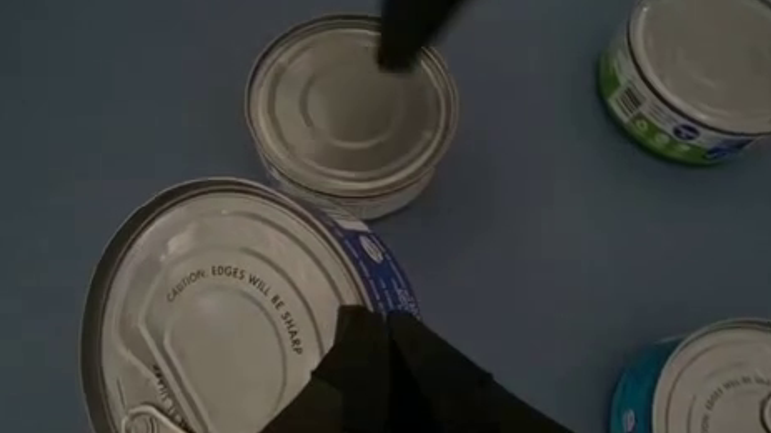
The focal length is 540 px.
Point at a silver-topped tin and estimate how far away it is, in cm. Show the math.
Position in the image: (350, 122)
Opposite edges: (254, 65), (437, 161)
Span in pixels = sqrt((437 - 254)^2 + (161 - 65)^2) = 207 px
Real span ≈ 8.3 cm
Depth = focal length * real span / span in pixels = 540 * 8.3 / 207 = 21.7 cm
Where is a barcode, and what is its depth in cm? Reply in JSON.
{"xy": [631, 100], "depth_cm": 23.9}
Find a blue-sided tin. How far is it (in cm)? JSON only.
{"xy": [743, 383], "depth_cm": 19.1}
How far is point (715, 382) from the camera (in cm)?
19.1
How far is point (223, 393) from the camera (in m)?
0.122
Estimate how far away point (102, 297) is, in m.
0.134
